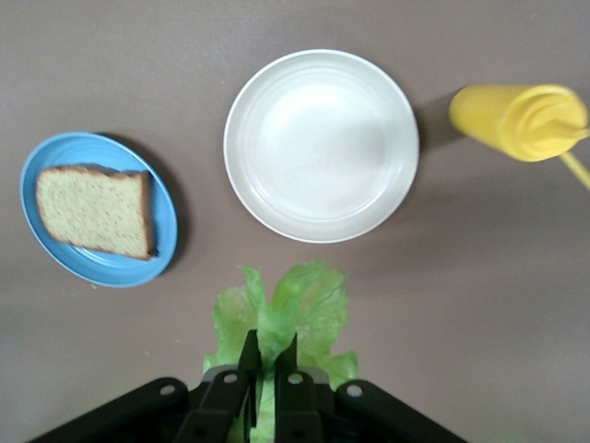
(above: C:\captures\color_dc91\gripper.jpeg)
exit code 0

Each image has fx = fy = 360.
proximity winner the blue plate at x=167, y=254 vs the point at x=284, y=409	The point at x=284, y=409.
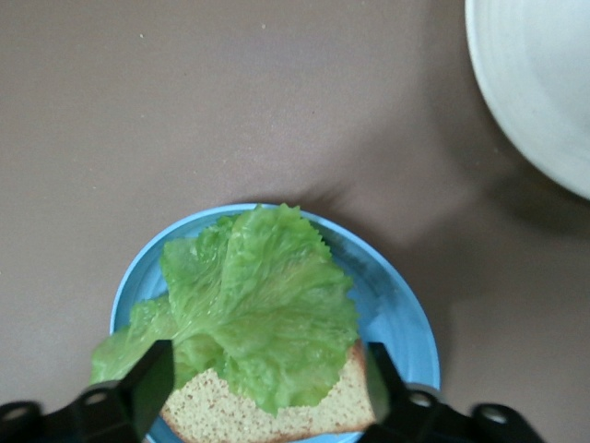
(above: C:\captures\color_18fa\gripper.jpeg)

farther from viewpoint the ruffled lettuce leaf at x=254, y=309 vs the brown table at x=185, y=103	The brown table.
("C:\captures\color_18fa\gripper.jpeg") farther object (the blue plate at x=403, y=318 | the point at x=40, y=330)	The point at x=40, y=330.
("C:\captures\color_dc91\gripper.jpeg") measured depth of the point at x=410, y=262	42.9 cm.
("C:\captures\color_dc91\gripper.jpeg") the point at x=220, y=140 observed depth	40.0 cm.
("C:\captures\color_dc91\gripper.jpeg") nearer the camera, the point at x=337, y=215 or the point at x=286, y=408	The point at x=286, y=408.
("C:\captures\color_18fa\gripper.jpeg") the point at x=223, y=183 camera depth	21.9 cm.
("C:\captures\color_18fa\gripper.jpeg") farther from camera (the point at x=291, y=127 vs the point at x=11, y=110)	The point at x=11, y=110.
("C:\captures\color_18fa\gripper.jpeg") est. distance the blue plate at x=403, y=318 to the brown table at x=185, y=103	17.8 cm.
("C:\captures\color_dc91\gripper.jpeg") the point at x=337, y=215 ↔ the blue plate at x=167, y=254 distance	21.4 cm.
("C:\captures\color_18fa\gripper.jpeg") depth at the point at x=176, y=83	21.3 cm.
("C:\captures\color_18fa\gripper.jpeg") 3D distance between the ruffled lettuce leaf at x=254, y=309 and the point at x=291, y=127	10.3 cm.
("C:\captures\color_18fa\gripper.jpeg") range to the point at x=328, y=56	19.2 cm.
